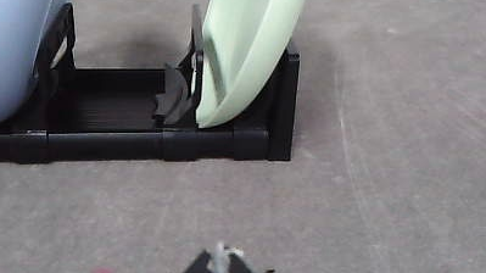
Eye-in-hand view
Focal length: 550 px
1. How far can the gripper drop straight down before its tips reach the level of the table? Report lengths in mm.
The tips are 119 mm up.
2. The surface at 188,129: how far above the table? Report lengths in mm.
Its height is 20 mm.
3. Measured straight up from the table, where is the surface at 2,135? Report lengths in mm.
Its height is 21 mm.
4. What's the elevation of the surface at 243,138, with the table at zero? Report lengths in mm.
Its height is 15 mm.
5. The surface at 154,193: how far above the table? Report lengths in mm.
It's 0 mm up.
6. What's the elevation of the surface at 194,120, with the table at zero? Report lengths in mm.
It's 22 mm up.
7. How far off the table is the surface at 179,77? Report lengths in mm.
Its height is 24 mm.
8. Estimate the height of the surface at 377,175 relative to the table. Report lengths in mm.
It's 0 mm up.
